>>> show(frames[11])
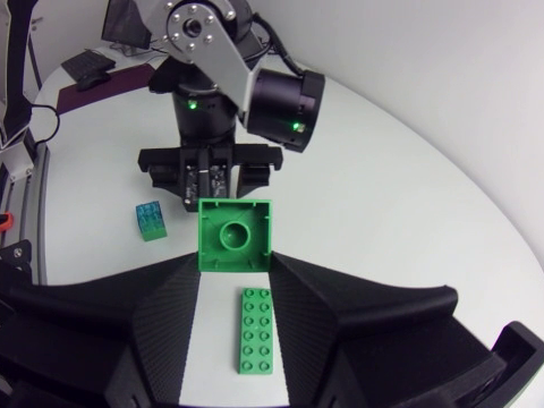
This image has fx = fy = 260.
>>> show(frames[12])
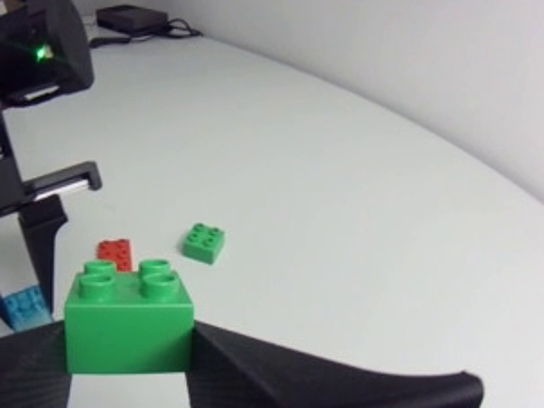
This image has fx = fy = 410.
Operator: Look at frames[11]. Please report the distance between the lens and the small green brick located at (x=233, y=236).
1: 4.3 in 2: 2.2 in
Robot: 1
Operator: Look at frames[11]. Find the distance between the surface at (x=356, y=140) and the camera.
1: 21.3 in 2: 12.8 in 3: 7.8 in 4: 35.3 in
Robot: 1
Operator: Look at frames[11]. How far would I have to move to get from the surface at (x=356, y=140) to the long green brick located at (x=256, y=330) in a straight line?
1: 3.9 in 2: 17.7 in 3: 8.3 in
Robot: 2
